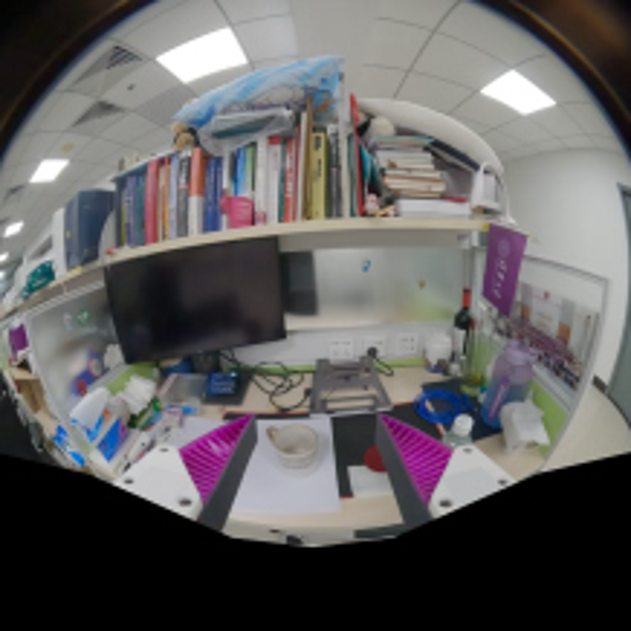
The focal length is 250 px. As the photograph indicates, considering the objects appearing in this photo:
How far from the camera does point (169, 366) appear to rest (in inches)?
29.74

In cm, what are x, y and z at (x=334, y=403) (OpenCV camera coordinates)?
(5.4, 25.1, 69.0)

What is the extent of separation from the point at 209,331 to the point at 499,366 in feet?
2.61

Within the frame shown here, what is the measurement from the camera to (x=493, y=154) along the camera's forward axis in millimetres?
395

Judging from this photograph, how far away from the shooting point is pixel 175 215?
0.56 m

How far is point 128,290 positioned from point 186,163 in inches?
15.47

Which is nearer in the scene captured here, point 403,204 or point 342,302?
point 403,204

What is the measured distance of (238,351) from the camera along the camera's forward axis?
859mm

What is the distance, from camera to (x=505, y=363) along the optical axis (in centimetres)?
46.1

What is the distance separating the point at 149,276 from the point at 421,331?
87.7 centimetres

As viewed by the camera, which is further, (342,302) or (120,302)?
(342,302)

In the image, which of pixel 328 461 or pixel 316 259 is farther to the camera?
pixel 316 259

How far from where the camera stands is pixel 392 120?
1.476 ft

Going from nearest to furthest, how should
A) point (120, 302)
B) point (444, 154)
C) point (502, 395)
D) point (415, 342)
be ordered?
point (502, 395), point (444, 154), point (120, 302), point (415, 342)

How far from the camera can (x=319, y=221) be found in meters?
0.51

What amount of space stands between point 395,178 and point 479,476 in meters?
0.59

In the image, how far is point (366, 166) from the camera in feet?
1.56

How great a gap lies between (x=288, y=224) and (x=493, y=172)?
524 millimetres

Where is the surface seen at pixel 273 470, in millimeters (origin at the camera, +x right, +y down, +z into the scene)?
(-90, 335, 469)

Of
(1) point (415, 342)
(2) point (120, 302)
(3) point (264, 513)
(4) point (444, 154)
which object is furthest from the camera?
(1) point (415, 342)

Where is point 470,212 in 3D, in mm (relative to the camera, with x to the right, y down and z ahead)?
(367, -244, 481)

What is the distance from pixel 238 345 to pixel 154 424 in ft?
1.21

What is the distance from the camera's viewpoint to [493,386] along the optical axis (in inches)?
19.54
